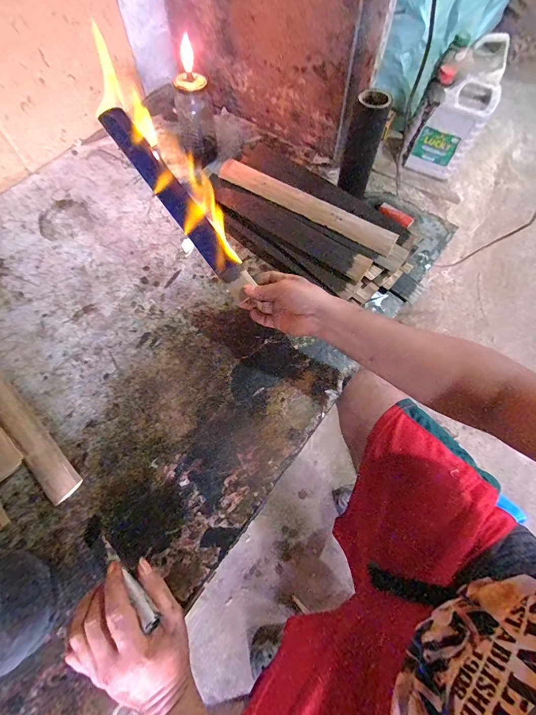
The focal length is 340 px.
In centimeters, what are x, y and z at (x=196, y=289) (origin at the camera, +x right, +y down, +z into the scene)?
(-12.3, -11.6, 57.5)

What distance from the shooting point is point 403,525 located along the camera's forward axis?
19.40 inches

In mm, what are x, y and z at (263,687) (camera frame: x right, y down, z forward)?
(-6, 461, 471)

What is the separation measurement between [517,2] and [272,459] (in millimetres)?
1835

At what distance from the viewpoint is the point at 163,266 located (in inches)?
23.24

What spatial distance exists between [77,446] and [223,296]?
0.309 metres

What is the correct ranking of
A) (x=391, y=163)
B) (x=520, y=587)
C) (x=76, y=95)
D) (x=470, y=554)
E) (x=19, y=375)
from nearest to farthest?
(x=520, y=587)
(x=470, y=554)
(x=19, y=375)
(x=76, y=95)
(x=391, y=163)

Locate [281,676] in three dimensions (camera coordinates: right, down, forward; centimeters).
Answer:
(1.9, 44.0, 46.5)

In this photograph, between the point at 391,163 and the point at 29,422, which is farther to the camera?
the point at 391,163

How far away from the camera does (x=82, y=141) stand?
708 mm

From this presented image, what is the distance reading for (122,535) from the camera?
0.402 meters

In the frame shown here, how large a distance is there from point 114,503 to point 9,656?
0.154m

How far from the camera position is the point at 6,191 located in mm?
658

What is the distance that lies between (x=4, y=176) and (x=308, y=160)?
1.971ft

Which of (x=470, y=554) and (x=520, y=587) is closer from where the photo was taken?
(x=520, y=587)

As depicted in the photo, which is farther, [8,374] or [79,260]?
[79,260]

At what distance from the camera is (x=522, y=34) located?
1274 millimetres

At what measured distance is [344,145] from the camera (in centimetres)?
66.1

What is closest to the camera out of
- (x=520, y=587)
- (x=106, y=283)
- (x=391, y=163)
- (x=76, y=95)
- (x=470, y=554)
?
(x=520, y=587)

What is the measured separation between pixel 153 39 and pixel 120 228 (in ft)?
1.480

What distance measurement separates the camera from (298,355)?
0.525m

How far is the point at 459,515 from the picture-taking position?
0.467 metres

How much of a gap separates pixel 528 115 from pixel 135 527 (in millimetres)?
1602
